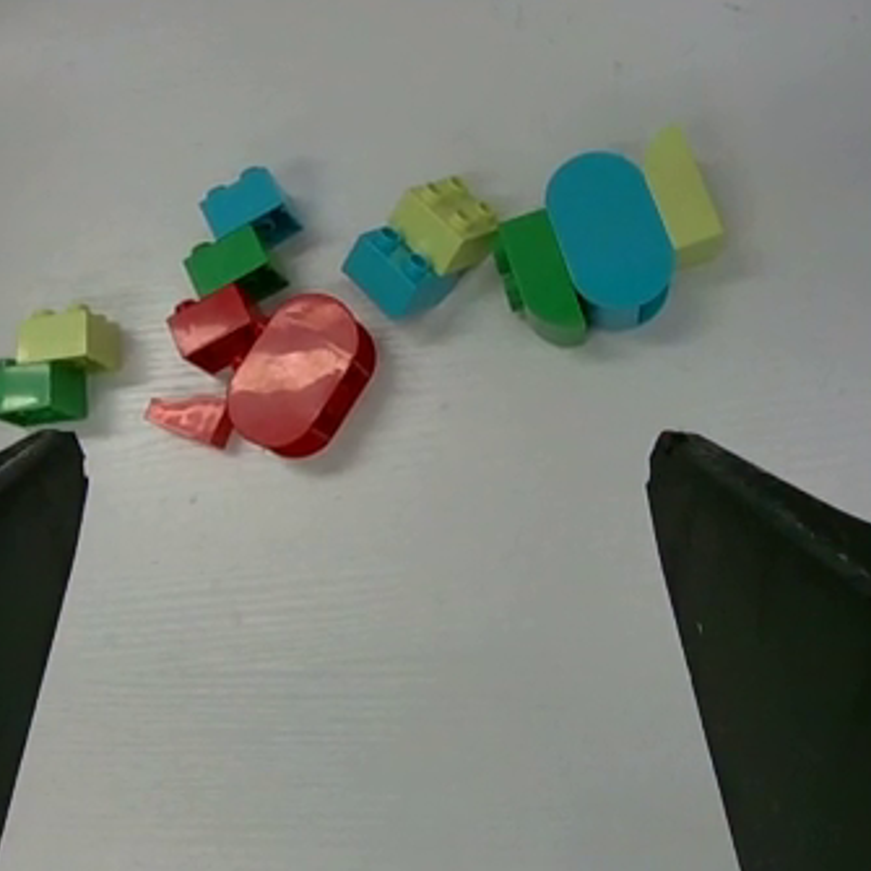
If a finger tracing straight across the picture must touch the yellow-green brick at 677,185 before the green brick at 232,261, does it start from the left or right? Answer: right
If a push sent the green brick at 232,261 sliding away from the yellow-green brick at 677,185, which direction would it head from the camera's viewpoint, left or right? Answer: left
